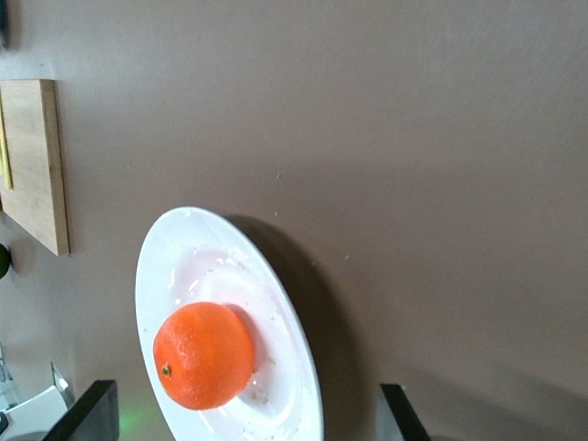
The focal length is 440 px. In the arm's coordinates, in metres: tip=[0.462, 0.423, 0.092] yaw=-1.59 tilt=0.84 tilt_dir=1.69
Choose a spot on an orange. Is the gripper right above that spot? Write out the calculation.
Orange: at (202, 344)
Going straight down, the gripper lands at: (401, 317)
Offset right in the picture ≈ -0.110 m
Offset up in the picture ≈ -0.038 m
Picture right, in the arm's axes = (cos(yaw), sin(yaw)) = (cos(-1.59), sin(-1.59)) = (-0.019, -1.000)
Picture up, in the arm's axes = (-sin(yaw), cos(yaw)) = (1.000, -0.019)
Move = offset right × picture right + offset up × picture up = -0.110 × (-0.019, -1.000) + (-0.038) × (1.000, -0.019) = (-0.036, 0.111) m
New position = tip + move = (0.462, 0.423) + (-0.036, 0.111) = (0.426, 0.534) m
Length of the move = √((-0.036)² + 0.111²) = 0.117 m
Lined up (within 0.02 m)? 0.117 ≥ 0.02, so no
